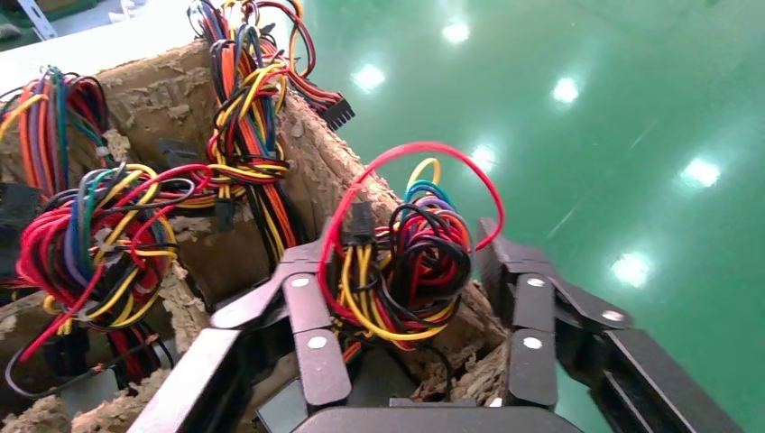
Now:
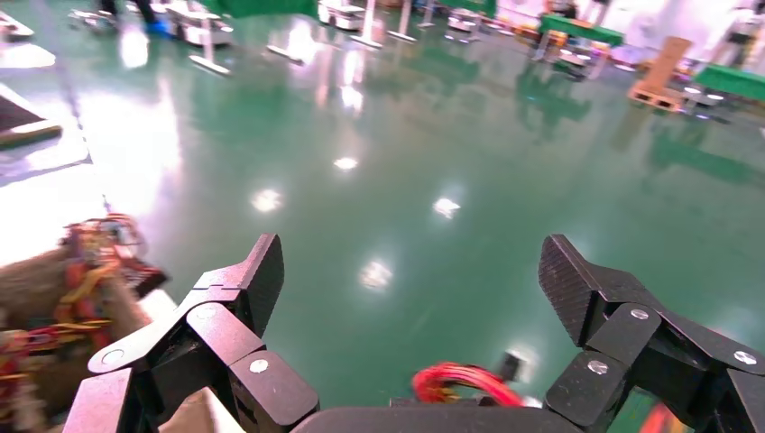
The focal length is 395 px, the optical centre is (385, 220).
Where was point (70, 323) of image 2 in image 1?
[230, 165]
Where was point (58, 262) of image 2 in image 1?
[194, 69]
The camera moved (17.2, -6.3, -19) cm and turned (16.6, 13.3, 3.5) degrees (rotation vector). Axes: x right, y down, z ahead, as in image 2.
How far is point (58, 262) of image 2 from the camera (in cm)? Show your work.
Match in image 1: (194, 69)
Lens distortion: small
Without the rotation = (194, 69) rotated by (-16.6, -13.3, -3.5) degrees = (76, 193)
Disparity in y = 193 - 262 = -69 px
Pixels from centre = 193 - 220 = -27 px
Depth = (focal length * move down - pixels from centre * move ahead) / disparity = (395 * (-6.3) - (-27) * (-19)) / (-69) = (-2488.5 - 513) / (-69) = -3001.5 / (-69) = 43.5 cm
